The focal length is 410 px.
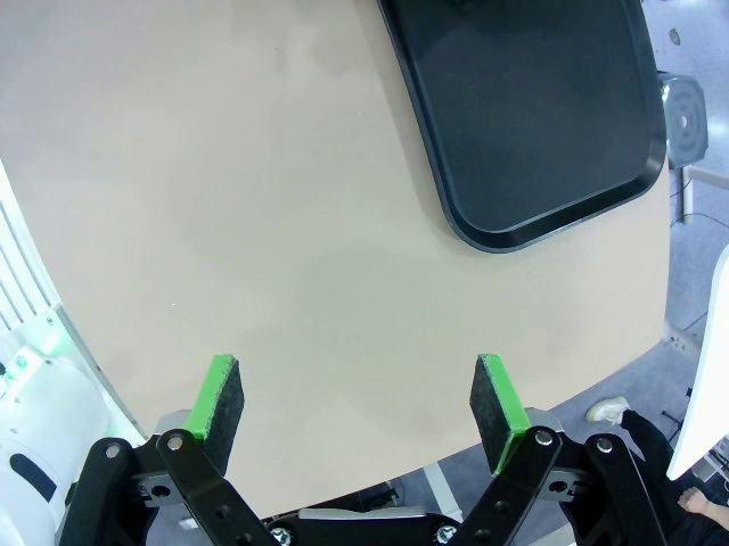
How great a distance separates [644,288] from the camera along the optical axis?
15.92 inches

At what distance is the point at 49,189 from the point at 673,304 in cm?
226.0

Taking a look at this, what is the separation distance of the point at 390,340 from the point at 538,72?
10.30 inches

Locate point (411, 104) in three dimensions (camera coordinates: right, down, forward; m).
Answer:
(0.033, -0.128, 0.274)

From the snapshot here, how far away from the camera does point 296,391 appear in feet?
1.155

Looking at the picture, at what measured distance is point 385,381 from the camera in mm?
367

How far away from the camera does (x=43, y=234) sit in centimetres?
25.3

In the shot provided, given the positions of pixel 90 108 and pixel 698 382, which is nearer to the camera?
pixel 90 108

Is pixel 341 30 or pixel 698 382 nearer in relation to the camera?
pixel 341 30

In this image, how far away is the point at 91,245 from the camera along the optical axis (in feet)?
0.877

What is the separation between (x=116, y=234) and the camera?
27.0 cm

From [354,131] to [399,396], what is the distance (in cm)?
24.0

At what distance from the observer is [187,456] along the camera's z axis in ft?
0.269

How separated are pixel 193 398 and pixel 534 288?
329 millimetres

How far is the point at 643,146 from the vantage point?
0.331 meters

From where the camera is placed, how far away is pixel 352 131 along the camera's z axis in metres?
0.281

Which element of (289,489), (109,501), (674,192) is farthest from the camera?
(674,192)

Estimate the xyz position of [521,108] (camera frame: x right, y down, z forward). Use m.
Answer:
(0.125, -0.141, 0.294)

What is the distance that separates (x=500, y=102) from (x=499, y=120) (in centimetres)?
1.4

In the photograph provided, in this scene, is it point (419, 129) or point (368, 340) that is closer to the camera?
point (419, 129)

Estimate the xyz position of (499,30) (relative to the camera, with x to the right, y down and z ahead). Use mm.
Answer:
(104, -198, 266)

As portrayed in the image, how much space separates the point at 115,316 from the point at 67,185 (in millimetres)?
112

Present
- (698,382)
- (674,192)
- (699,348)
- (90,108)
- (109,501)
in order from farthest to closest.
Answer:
(674,192) → (699,348) → (698,382) → (90,108) → (109,501)
